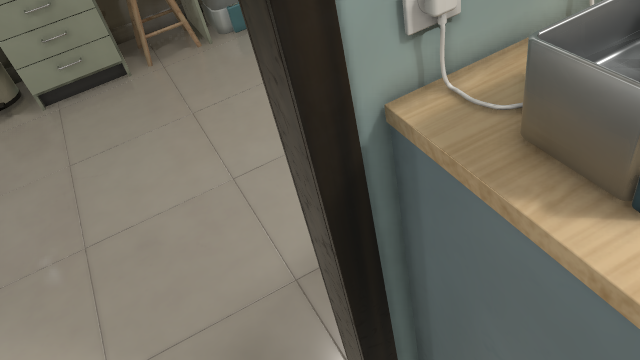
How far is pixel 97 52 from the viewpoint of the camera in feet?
8.96

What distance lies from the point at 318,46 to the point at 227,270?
1.22m

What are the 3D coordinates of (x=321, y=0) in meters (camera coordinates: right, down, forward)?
(0.002, -0.199, 0.564)

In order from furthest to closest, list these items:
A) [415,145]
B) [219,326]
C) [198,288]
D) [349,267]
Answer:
[198,288] → [219,326] → [349,267] → [415,145]

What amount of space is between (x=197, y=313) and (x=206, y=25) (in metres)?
1.91

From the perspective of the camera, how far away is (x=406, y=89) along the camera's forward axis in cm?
71.2

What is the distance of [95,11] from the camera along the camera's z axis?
103.18 inches

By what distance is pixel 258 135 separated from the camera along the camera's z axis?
2.22m

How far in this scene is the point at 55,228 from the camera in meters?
2.01

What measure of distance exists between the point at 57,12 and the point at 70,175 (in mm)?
885

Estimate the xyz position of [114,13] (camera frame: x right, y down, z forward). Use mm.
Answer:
(-1283, -1040, 3179)

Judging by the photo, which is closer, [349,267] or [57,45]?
[349,267]

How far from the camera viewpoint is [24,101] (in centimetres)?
291.8

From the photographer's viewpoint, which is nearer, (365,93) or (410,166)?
(365,93)

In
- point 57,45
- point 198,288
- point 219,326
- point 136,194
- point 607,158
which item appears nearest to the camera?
point 607,158

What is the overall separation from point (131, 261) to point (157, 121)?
894 mm

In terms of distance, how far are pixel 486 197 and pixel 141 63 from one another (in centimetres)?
281.8

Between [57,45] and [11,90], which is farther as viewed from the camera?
[11,90]

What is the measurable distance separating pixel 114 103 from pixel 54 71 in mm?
355

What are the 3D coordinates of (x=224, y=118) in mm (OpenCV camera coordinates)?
(-446, -287, 2378)

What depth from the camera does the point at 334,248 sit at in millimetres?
806

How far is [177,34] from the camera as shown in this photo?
3.22 m

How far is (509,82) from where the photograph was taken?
0.69 metres
